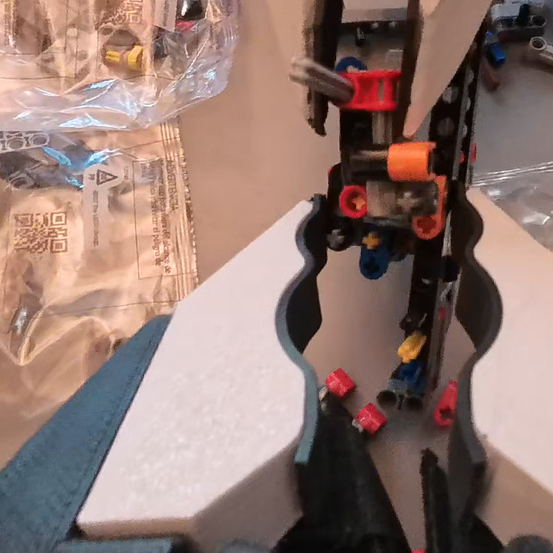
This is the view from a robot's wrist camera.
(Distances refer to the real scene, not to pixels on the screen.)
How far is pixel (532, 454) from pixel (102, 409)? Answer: 5.8 centimetres
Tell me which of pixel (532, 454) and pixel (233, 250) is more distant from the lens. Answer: Pixel (233, 250)
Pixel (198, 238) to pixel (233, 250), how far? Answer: 1.4 centimetres
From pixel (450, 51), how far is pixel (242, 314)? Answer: 6.6 centimetres
